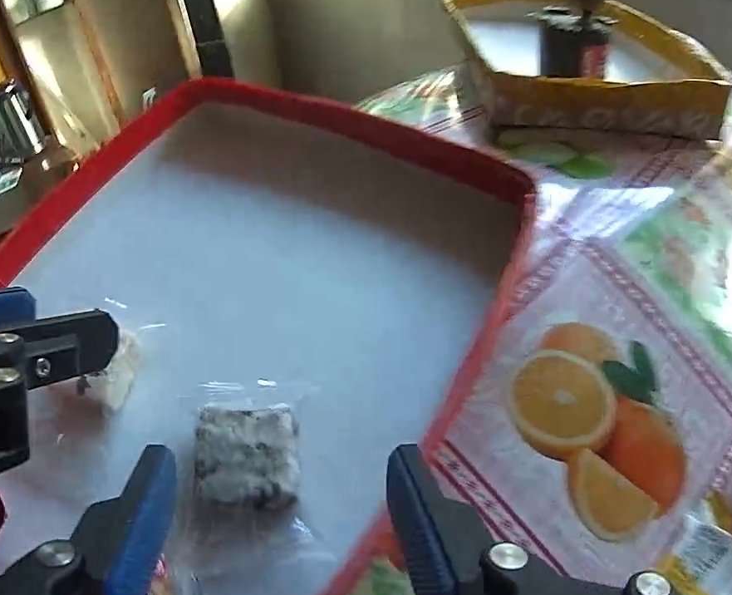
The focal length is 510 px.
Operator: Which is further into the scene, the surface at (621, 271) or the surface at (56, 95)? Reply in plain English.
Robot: The surface at (56, 95) sits farther back.
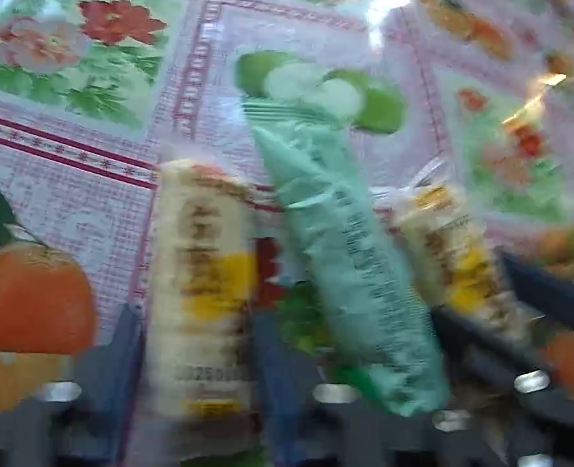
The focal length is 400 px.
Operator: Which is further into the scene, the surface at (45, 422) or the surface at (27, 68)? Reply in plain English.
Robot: The surface at (27, 68) sits farther back.
